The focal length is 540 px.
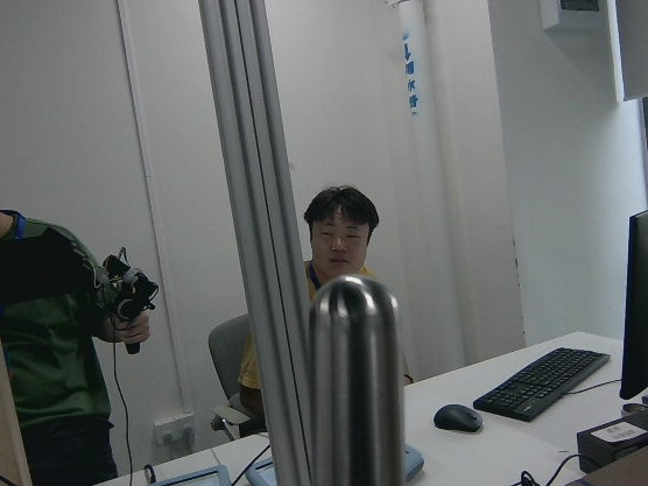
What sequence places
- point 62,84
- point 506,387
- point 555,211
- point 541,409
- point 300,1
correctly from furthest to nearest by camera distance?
1. point 300,1
2. point 555,211
3. point 62,84
4. point 506,387
5. point 541,409

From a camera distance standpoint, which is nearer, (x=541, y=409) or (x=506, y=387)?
(x=541, y=409)

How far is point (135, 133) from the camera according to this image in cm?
233.5

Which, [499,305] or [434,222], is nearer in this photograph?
[499,305]

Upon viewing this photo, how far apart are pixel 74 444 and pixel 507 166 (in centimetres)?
188.3

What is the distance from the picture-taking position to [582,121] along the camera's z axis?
8.189 ft

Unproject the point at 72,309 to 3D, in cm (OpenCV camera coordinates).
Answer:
(-67.8, 17.9, 146.2)

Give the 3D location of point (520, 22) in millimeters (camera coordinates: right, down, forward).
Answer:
(843, -946, 2320)

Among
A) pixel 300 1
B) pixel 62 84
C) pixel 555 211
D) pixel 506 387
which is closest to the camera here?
pixel 506 387

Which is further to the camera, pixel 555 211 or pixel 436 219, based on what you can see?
pixel 436 219

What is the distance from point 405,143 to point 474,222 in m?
0.545

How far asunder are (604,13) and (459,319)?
157.1 centimetres

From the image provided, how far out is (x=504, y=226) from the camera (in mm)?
2352

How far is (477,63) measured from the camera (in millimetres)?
2336

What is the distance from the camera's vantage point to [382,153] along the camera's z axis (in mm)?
2795

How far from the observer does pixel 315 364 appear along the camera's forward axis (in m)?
0.146

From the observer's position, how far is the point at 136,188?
92.26 inches

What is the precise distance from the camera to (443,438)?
1.158 metres

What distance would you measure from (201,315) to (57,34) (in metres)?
1.326

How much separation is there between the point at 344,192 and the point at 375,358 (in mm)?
1323

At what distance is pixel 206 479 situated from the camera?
3.508 ft

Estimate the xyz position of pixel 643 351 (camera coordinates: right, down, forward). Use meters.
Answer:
(0.557, 0.189, 0.947)

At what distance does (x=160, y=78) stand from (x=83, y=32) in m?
0.350
